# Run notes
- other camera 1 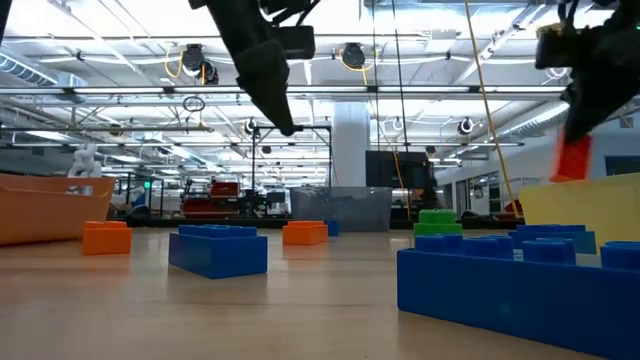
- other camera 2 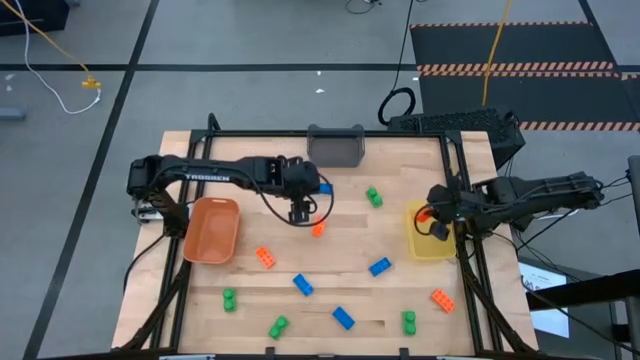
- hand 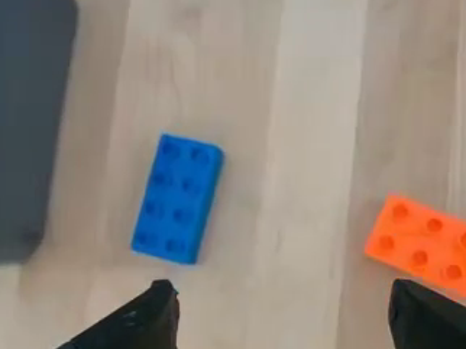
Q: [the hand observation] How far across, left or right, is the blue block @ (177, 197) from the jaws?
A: Left by 4.3 cm
